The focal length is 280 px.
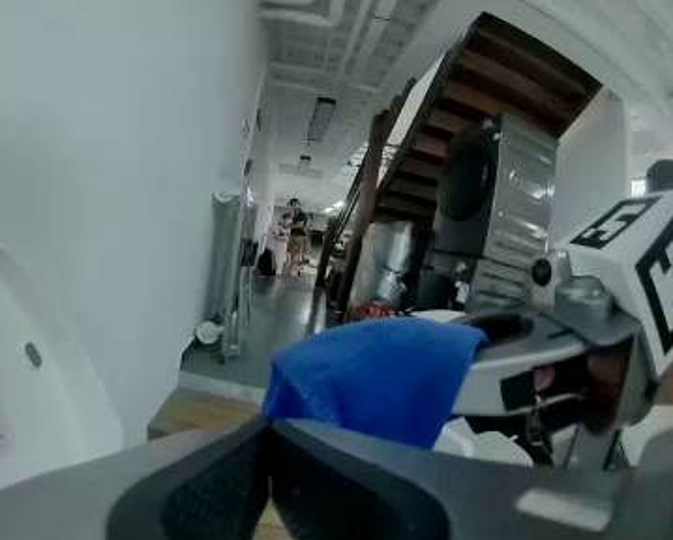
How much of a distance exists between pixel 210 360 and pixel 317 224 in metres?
3.105

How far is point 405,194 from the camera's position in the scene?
10.181 feet

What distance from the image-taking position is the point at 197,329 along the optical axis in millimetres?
1452

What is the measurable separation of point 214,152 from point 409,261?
5.620 ft

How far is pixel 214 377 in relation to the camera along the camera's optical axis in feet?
4.309

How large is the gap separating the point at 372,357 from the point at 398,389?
0.019m

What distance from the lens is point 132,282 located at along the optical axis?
66.2 cm

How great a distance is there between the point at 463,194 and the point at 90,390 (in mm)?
2009

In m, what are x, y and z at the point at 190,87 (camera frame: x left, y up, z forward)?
(0.461, 0.640, 0.786)

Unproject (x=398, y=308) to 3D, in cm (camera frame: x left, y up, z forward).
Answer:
(-51.7, -31.4, 239.8)

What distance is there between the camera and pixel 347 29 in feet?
5.993

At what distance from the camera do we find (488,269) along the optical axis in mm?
1594

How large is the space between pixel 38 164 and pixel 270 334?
1.980 meters

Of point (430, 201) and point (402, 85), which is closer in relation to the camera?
point (402, 85)

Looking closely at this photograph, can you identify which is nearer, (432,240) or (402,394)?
(402,394)

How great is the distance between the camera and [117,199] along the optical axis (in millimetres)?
516

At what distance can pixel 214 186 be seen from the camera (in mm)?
1350

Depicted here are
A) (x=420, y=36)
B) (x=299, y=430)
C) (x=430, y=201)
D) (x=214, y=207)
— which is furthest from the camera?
(x=430, y=201)

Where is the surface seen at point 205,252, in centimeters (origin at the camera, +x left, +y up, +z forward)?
(71.0, 10.4, 143.3)

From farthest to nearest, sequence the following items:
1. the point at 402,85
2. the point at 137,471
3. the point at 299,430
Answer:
the point at 402,85, the point at 299,430, the point at 137,471

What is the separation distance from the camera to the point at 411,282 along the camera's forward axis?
2407mm

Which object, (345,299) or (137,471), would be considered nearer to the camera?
(137,471)

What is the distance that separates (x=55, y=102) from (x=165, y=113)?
1.485 ft
